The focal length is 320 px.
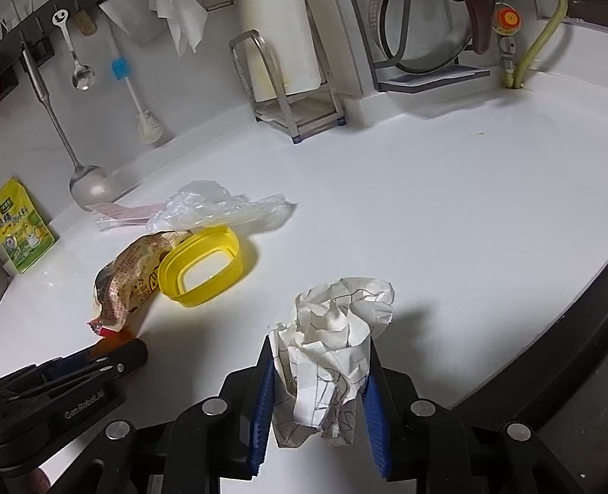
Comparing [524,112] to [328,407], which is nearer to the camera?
[328,407]

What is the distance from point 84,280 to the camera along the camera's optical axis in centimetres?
32.9

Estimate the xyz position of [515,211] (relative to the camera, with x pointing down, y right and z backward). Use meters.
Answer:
(-0.029, 0.156, -0.199)

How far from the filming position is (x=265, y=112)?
0.52 m

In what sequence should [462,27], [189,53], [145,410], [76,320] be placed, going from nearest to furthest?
1. [145,410]
2. [76,320]
3. [462,27]
4. [189,53]

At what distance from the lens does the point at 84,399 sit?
10.3 cm

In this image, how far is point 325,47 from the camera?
0.36 m

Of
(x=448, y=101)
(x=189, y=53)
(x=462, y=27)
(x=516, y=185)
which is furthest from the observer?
(x=189, y=53)

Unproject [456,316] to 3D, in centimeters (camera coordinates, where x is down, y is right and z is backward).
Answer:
(3.6, 8.2, -15.5)

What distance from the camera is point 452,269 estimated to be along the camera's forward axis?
0.590 ft

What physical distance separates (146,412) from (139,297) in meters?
0.11

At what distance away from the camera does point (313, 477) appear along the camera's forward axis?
114 mm

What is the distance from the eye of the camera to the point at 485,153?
271mm

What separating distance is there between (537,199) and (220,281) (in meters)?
0.25

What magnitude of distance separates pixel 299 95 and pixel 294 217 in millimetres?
192

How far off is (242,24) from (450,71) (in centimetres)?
34.1

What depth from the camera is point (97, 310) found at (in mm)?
211

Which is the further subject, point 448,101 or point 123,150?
point 123,150

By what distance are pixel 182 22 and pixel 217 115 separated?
210 mm

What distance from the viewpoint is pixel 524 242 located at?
0.578 ft

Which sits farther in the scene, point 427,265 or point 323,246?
point 323,246

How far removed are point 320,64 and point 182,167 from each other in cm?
31.8

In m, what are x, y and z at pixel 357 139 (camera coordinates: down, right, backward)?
(-0.131, 0.063, -0.369)
